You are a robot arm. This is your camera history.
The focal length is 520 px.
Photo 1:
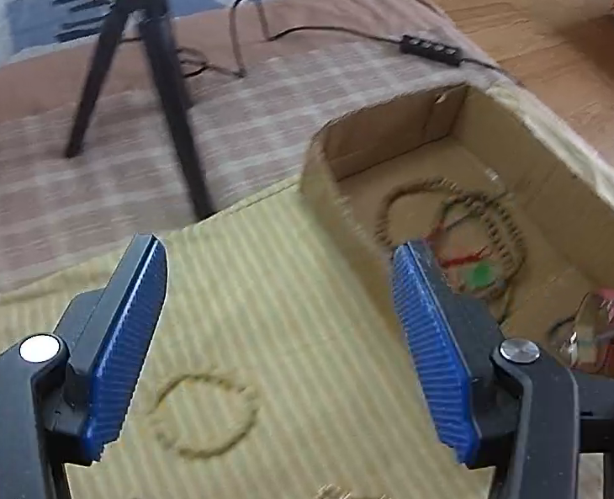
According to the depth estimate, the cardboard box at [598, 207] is 34 centimetres from the camera.
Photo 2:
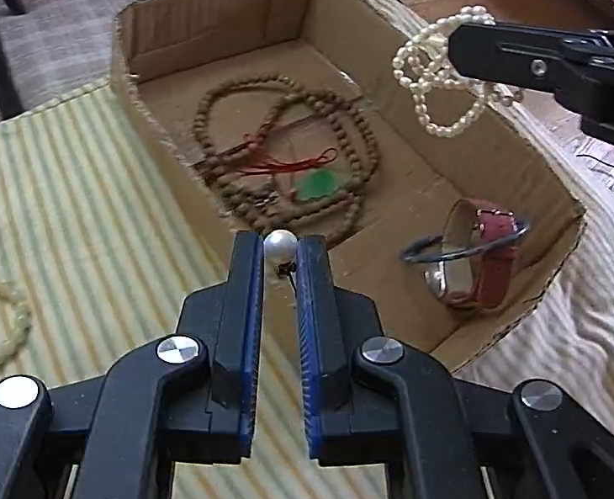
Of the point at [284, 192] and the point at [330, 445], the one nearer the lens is the point at [330, 445].
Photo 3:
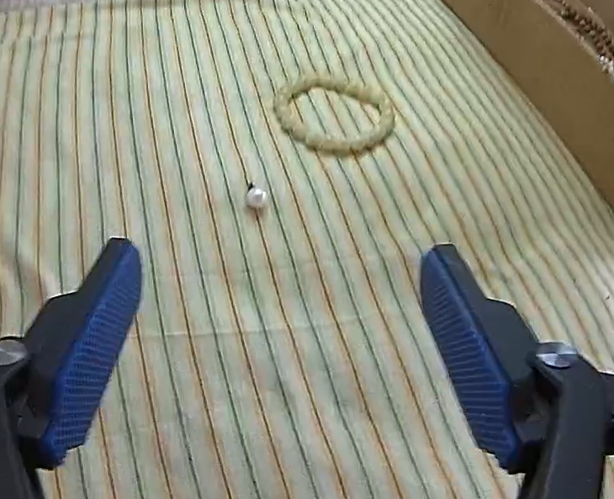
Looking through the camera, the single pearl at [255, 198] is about 22 centimetres away.
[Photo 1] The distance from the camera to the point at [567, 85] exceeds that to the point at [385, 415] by 81 centimetres.
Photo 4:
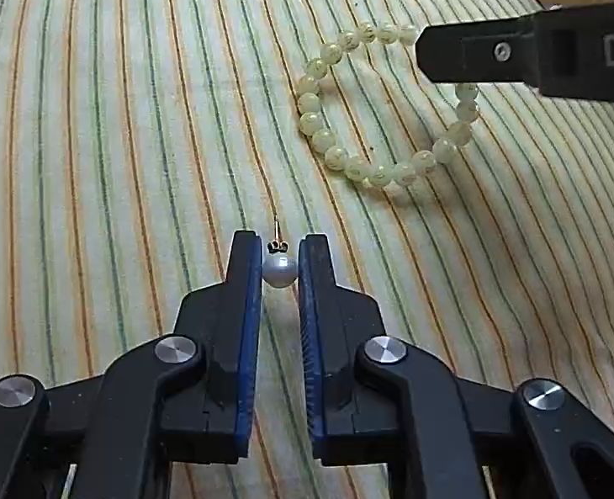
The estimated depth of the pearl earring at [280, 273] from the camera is 13 centimetres.
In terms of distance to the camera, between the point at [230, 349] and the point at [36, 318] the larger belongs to the point at [36, 318].
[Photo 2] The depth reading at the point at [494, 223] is 24 centimetres.
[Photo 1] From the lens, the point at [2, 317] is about 30 centimetres away.
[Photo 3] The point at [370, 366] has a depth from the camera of 20 centimetres.
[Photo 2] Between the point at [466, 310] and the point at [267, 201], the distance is 13 centimetres.
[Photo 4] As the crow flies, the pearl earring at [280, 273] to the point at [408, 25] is 13 centimetres.
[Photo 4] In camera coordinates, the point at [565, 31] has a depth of 8 centimetres.
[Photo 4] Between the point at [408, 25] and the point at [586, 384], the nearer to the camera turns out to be the point at [586, 384].
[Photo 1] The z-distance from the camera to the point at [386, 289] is 31 centimetres.
